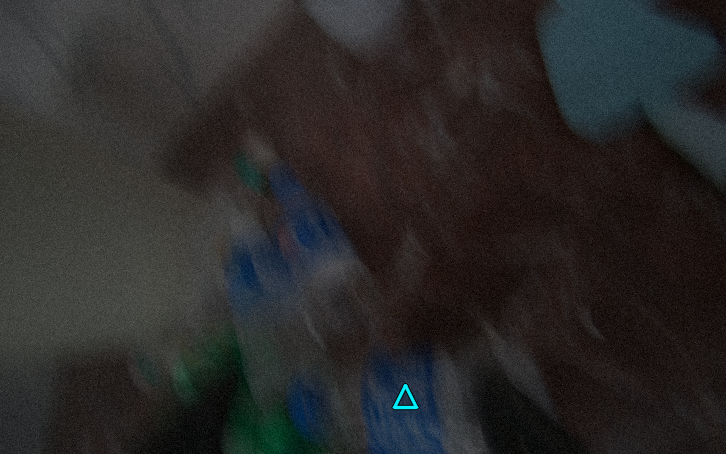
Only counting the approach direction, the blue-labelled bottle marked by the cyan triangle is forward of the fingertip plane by 2 cm.
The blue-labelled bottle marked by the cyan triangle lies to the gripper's right.
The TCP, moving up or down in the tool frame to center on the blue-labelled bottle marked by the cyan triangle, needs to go 4 cm down.
